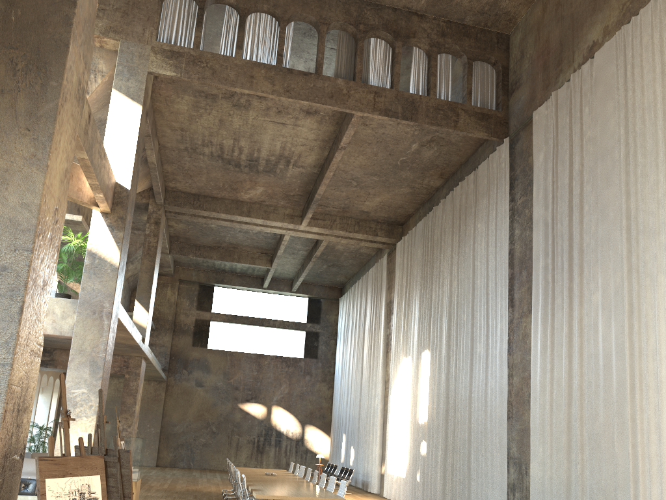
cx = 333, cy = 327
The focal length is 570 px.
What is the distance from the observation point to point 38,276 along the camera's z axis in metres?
4.12

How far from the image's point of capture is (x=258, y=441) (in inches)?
1069

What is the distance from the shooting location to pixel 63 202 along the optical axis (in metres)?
4.53

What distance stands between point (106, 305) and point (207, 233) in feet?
40.6

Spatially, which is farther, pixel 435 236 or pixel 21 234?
pixel 435 236

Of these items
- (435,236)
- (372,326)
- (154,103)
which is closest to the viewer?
(154,103)

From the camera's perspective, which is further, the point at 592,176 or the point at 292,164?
the point at 292,164

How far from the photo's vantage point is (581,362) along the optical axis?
30.8 feet

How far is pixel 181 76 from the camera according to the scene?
459 inches

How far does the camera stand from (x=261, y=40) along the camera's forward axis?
41.3 ft

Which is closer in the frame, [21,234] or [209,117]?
[21,234]

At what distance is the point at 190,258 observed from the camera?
85.2 feet

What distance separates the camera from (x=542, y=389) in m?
10.4

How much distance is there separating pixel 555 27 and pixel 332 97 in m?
4.74

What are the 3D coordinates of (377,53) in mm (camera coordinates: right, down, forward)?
(1026, -6295, 13161)

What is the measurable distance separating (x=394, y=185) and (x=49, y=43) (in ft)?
45.0

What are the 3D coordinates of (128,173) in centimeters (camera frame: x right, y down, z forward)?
(-397, -298, 1109)

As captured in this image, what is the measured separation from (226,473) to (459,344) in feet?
47.7

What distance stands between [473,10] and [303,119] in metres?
4.57

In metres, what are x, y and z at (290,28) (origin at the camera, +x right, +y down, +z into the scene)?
(-0.95, -6.68, 12.77)

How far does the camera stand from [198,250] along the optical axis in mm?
23980

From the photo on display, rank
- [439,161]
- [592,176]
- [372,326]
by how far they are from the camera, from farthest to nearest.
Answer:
[372,326], [439,161], [592,176]

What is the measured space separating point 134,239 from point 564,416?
17.8 meters
